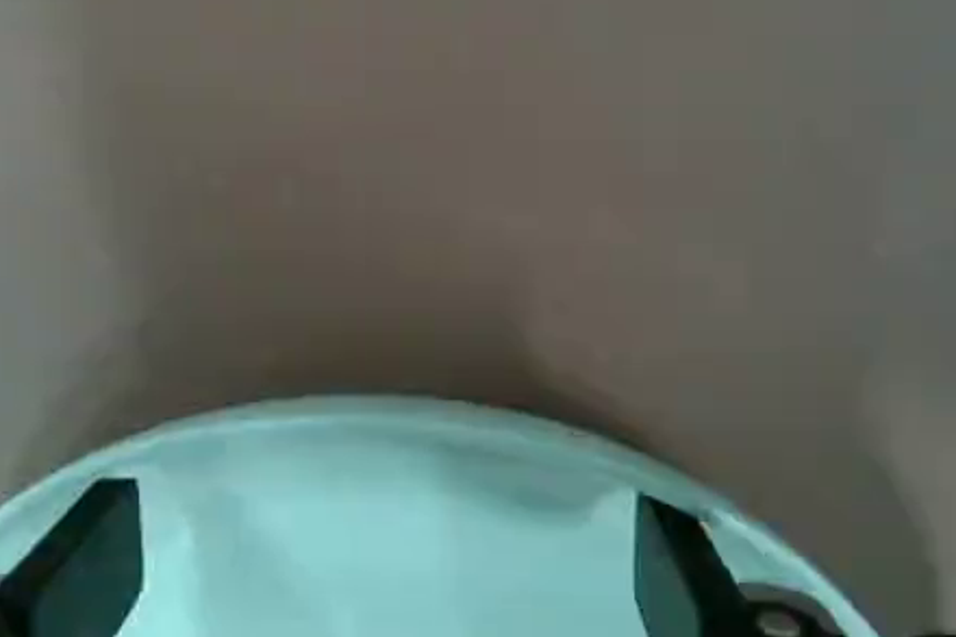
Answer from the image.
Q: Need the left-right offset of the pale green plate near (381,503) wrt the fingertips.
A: Left by 0.2 cm
